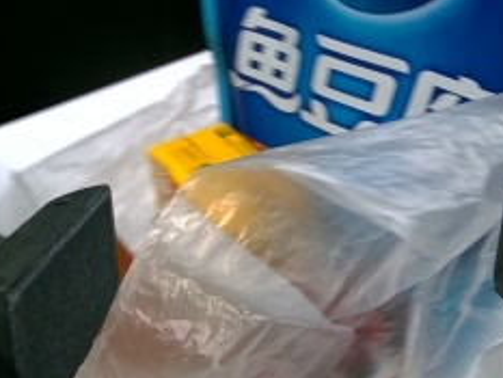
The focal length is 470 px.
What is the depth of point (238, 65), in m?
0.212
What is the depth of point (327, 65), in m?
0.180
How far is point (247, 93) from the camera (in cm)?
21.4
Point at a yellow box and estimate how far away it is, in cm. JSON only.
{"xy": [212, 145], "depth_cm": 20.8}
